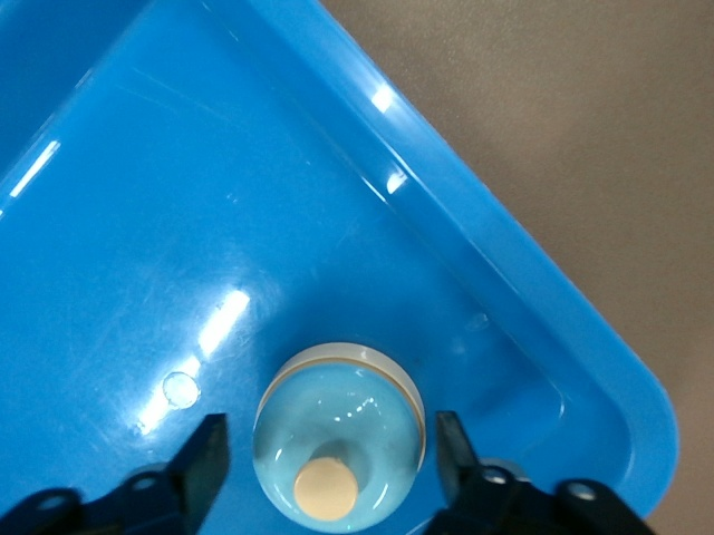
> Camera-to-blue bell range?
The blue bell sits about 5.4 in away.
